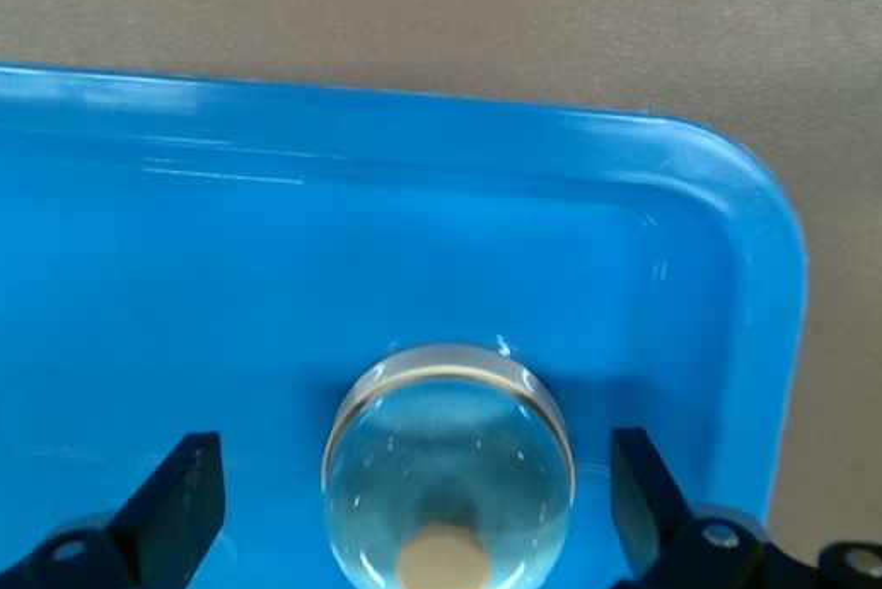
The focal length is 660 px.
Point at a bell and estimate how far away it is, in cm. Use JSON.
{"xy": [451, 473], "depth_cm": 14.2}
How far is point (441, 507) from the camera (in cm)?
13.9
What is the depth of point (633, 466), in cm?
12.9
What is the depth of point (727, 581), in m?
0.094
